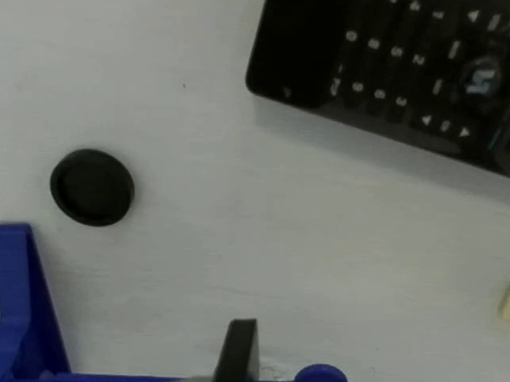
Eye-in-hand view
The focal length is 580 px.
[request] If the black disc gets towed away from the middle of the image, which side goes last, right or left?
[reply] right
[request] If the image were rotated by four quarter turns, would the black disc sit on the right or left?
[reply] left
